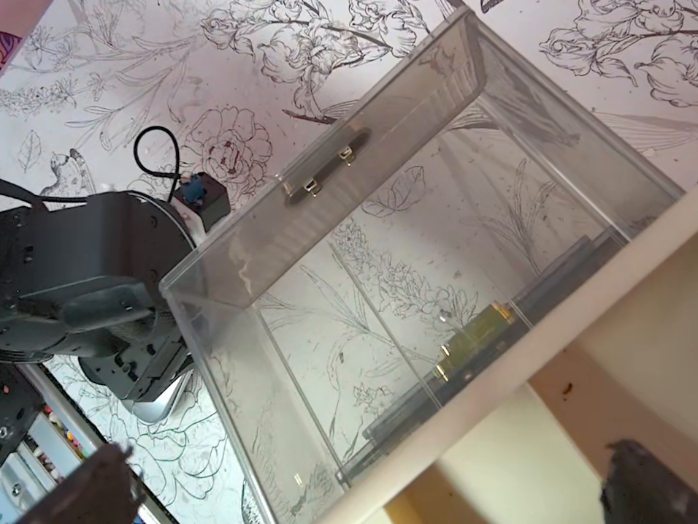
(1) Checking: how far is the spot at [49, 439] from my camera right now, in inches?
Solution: Approx. 19.8 inches
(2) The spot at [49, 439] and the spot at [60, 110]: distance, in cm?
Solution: Approx. 33.5 centimeters
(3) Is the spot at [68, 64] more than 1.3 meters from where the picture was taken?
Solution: No
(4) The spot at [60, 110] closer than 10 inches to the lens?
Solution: No
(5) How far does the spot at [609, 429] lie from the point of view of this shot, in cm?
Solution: Approx. 15.1 centimeters
